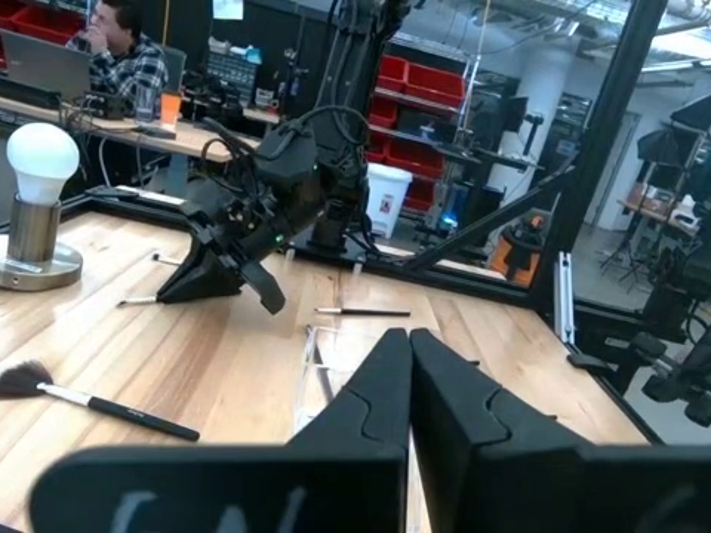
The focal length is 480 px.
Operator: Which direction, left or right, aligns the end effector with the makeup brush seen at x=24, y=382? Reply in plain English.
Robot: Should be left.
Operator: Would a 300 millimeters advance of the TCP along its approach vector fall short of the makeup brush seen at x=24, y=382?
Robot: Nope
Operator: need to line up on the handle seen at x=102, y=406, how much each way
A rough figure will do. Reply in plain English.
Robot: Shift 198 millimeters left and 152 millimeters down.
Operator: Along the approach axis, how far is the handle seen at x=102, y=406 ahead of the jaws? A rough figure will do. Reply in plain English.
Robot: 190 millimeters more.
